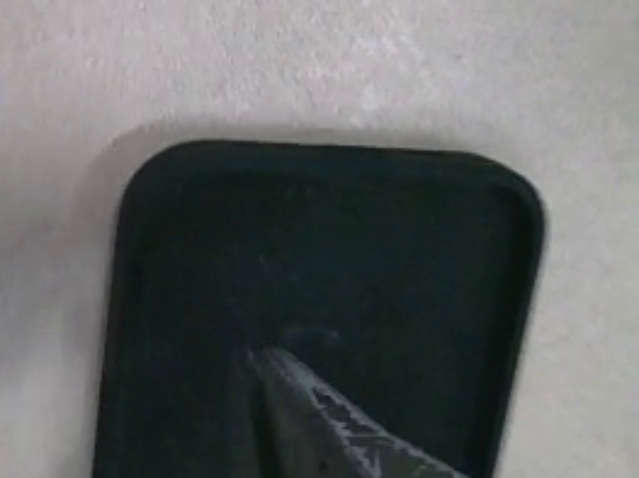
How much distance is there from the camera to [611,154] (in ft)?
0.674

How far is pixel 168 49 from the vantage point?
0.168 metres

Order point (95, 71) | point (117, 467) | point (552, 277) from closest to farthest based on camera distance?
point (95, 71) → point (117, 467) → point (552, 277)

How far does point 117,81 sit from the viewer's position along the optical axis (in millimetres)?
167

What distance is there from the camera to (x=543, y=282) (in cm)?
21.0

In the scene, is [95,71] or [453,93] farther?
[453,93]

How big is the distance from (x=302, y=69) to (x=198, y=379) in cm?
5.8

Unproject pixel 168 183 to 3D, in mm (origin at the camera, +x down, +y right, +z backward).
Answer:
(-9, -25, -172)

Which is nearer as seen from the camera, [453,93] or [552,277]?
[453,93]

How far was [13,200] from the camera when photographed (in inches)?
6.60

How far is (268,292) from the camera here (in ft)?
0.612

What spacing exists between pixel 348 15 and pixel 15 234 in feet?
0.218

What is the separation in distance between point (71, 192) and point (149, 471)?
2.17 inches

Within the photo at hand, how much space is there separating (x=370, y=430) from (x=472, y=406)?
0.326 feet

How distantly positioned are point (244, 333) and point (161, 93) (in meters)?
0.046

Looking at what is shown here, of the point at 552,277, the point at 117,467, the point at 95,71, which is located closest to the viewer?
the point at 95,71

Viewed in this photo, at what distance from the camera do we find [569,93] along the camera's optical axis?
19.8cm

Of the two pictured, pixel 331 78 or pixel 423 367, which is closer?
pixel 331 78

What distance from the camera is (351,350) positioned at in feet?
0.644

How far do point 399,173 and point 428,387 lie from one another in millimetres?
44

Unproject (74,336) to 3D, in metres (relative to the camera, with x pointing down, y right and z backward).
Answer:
(0.017, -0.043, -0.180)

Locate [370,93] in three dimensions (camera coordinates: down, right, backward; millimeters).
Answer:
(-25, 8, -184)

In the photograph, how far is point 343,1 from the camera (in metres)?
0.176
